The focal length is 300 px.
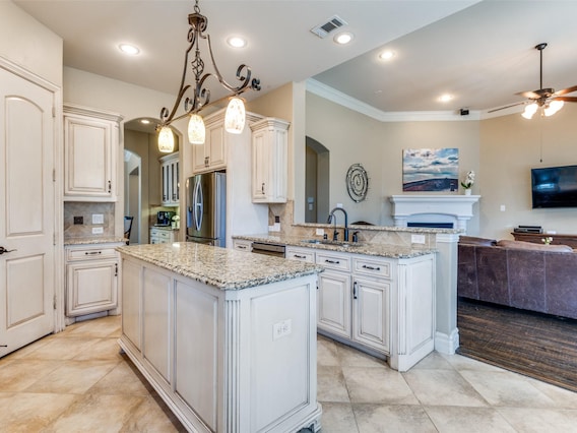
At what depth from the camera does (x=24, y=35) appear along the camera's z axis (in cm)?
263

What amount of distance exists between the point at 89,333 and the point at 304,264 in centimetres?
258

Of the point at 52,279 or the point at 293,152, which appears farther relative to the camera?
the point at 293,152

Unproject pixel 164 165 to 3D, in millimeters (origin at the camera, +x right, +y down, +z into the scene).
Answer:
(-2846, -1173, 6788)

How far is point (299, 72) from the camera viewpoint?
12.3ft

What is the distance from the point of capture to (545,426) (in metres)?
1.74

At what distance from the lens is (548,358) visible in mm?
2530

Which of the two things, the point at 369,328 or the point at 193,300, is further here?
the point at 369,328

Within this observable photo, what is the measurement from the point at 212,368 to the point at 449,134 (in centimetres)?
718

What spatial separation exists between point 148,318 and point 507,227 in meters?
7.11

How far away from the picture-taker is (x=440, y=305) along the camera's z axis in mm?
2678

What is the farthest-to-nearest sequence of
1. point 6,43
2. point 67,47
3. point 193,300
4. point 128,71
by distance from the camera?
point 128,71, point 67,47, point 6,43, point 193,300

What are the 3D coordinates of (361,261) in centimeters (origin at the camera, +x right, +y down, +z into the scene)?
(61, 38, 252)

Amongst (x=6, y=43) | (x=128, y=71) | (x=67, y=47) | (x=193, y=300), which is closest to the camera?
(x=193, y=300)

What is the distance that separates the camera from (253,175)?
411 centimetres

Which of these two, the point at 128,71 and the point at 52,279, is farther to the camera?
the point at 128,71

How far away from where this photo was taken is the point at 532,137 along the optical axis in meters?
6.15

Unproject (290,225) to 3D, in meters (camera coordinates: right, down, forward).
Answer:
(0.02, 0.12, 4.07)

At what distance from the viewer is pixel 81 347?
8.78 feet

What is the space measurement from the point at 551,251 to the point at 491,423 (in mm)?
2450

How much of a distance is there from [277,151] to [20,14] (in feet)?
9.02

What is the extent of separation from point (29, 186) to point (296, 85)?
318 cm

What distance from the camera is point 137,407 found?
73.4 inches
